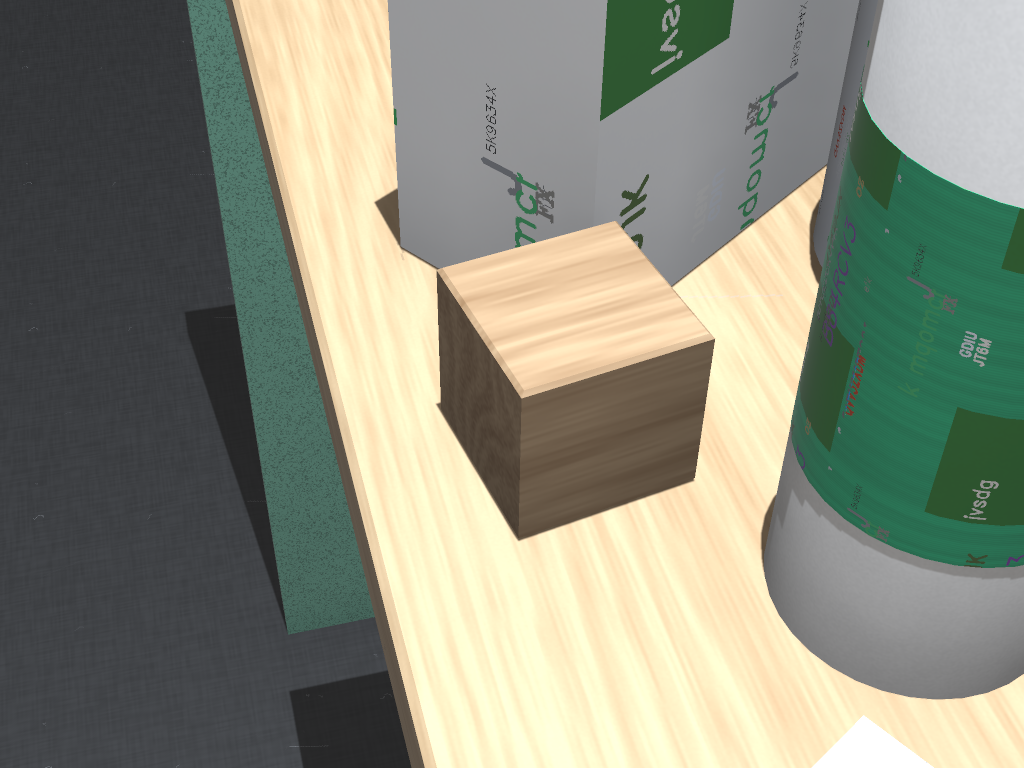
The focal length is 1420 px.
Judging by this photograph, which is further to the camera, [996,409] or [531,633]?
[531,633]

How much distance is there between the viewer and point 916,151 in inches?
8.11

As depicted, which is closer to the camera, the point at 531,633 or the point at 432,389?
the point at 531,633

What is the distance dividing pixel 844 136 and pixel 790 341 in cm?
5.1

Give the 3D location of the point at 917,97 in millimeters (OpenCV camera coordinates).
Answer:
(58, -41, 202)

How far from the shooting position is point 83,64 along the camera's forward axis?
5.528 ft

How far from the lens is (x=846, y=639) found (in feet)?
0.90

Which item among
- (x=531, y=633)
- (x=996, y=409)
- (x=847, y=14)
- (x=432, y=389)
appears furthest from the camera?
(x=847, y=14)

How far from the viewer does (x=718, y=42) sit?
324mm

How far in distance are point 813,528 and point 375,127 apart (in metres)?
0.21

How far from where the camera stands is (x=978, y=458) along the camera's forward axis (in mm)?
231

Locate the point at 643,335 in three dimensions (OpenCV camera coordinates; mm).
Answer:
(27, -10, 287)

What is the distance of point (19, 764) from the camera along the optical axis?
39.38 inches

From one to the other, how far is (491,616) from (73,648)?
86.3 centimetres

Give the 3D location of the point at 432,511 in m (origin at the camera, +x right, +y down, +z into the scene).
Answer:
(-0.017, 0.028, 0.310)

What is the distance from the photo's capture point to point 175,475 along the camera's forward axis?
1.20 m

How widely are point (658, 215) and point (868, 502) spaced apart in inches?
4.50

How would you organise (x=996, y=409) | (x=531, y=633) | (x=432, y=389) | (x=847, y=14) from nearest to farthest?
(x=996, y=409)
(x=531, y=633)
(x=432, y=389)
(x=847, y=14)

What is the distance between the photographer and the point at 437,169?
0.35m

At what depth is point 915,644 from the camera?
0.871 ft

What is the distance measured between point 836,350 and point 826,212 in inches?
4.88

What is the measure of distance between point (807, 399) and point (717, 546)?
2.22 inches

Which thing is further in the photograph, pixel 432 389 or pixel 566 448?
pixel 432 389
